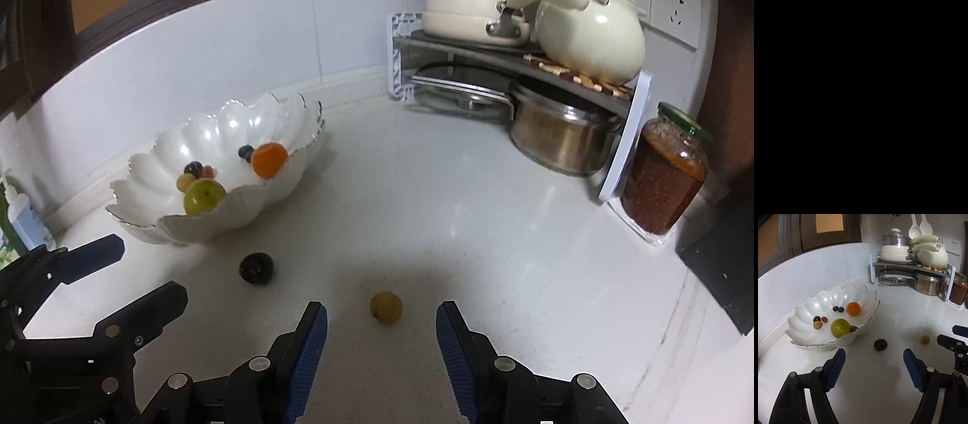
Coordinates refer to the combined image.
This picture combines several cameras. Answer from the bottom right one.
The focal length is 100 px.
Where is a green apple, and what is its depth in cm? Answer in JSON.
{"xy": [840, 327], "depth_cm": 21.4}
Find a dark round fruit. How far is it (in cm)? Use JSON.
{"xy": [881, 345], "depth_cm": 20.6}
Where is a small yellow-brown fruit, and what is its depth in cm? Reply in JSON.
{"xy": [925, 340], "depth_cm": 21.1}
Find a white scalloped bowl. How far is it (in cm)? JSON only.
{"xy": [813, 301], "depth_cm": 31.8}
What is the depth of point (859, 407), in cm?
12.7
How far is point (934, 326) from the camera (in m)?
0.26
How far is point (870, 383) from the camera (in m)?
0.16
